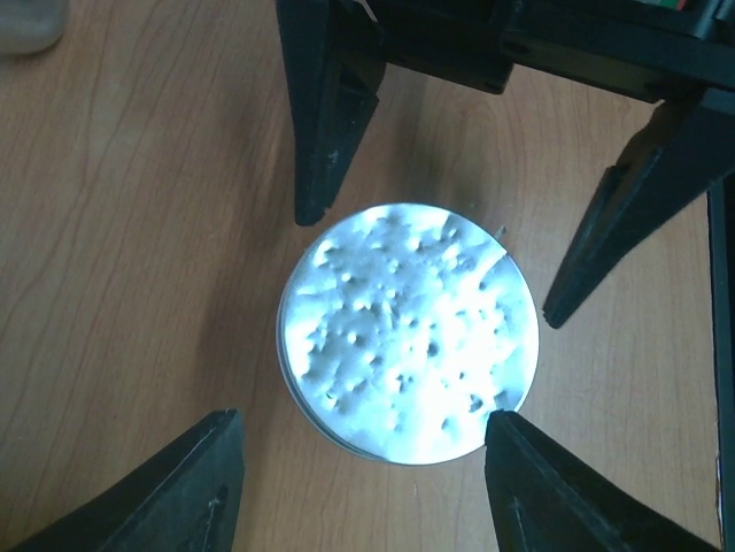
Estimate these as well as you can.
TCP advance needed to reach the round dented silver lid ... 5.0 centimeters
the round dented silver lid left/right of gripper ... Right
